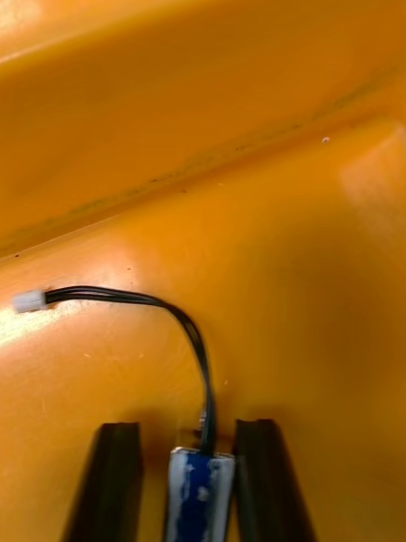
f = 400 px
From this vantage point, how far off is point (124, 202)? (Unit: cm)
10.8 cm

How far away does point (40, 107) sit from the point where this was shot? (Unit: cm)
5.8 cm

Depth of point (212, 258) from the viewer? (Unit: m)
0.114 m

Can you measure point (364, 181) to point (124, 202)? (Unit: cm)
7.0 cm

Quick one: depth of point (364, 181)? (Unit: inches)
4.6 in

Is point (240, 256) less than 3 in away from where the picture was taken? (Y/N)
N

